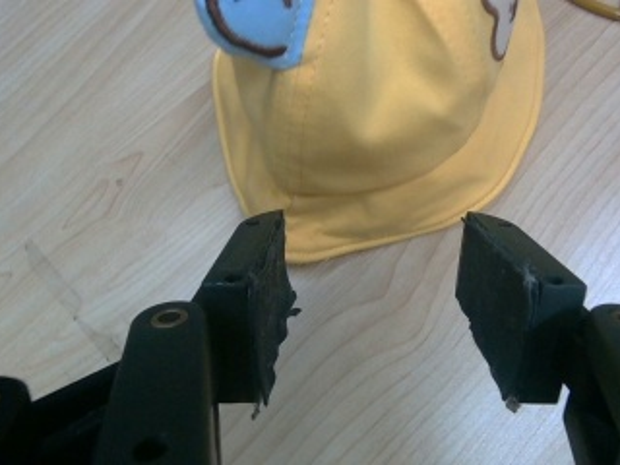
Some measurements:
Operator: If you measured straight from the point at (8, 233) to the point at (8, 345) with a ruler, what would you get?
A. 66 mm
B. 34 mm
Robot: A
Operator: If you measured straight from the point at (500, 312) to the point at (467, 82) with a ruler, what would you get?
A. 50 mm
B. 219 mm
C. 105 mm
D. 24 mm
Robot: C
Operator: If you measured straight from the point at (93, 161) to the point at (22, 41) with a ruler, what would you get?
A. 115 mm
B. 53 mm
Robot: A
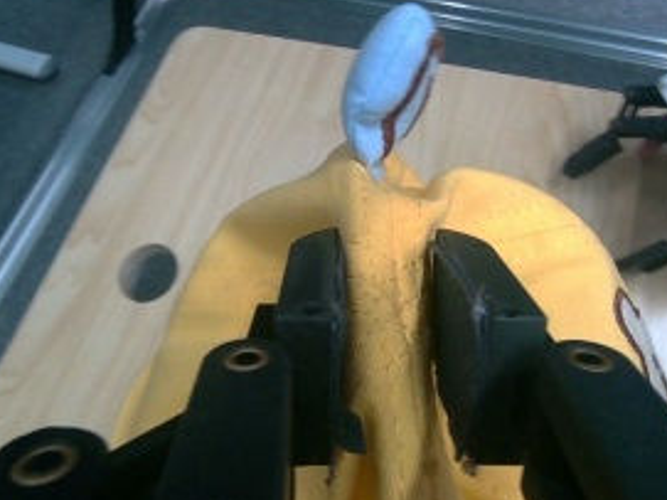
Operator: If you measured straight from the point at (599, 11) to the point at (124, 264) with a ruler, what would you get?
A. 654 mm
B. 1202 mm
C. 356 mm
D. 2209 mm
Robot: B
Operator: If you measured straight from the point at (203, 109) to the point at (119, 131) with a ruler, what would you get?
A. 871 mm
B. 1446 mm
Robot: A
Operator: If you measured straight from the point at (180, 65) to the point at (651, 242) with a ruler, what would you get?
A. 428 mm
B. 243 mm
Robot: A
